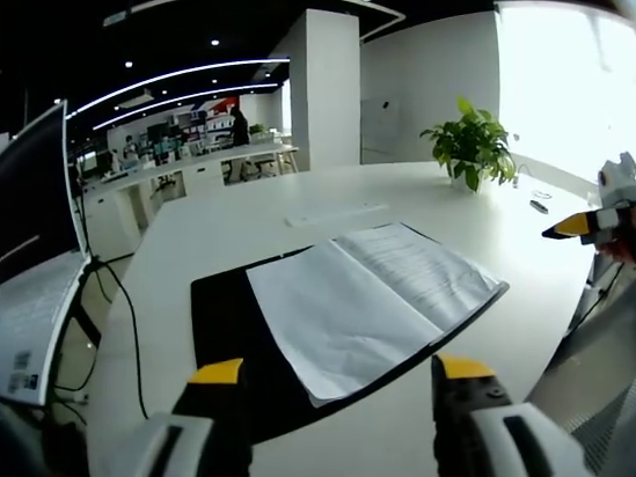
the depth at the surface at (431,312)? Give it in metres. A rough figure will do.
0.30 metres
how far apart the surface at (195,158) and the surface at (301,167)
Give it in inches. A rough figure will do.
56 inches
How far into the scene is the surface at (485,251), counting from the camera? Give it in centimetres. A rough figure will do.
44 centimetres
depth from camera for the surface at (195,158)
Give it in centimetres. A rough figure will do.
268 centimetres
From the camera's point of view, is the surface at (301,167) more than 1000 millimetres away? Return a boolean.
true
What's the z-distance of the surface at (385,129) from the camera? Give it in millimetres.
3187 millimetres
